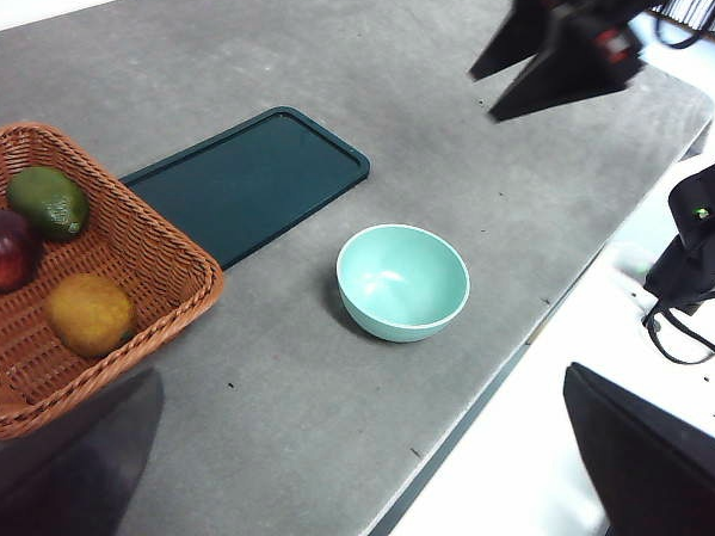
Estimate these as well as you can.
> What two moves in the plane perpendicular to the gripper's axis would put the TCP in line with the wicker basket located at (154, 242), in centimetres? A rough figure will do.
18 centimeters to the left and 9 centimeters down
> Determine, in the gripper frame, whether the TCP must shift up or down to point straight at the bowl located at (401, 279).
Down
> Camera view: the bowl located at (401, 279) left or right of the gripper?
Right
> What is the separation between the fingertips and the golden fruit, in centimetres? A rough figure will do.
45 centimeters
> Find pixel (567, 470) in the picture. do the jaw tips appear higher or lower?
Higher
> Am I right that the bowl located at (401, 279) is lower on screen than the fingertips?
No
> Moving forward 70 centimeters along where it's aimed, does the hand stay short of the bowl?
No
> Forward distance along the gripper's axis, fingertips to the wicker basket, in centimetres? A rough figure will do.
34 centimeters
